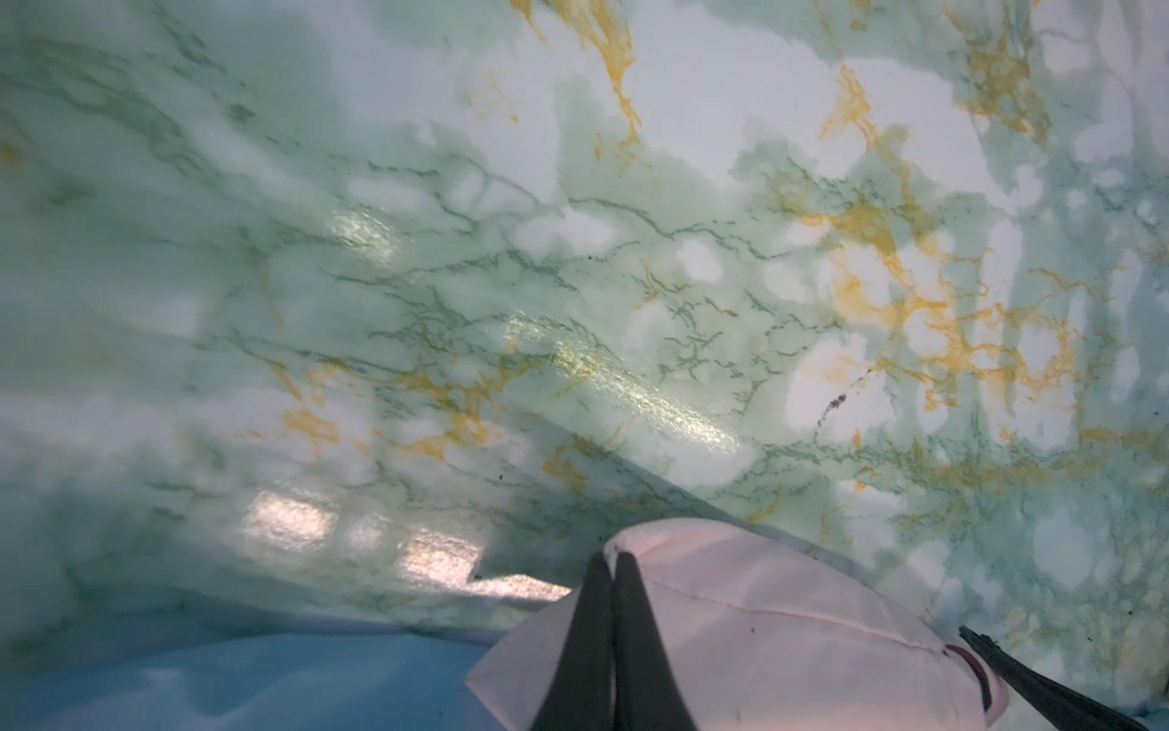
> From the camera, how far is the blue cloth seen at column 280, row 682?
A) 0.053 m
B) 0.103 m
B
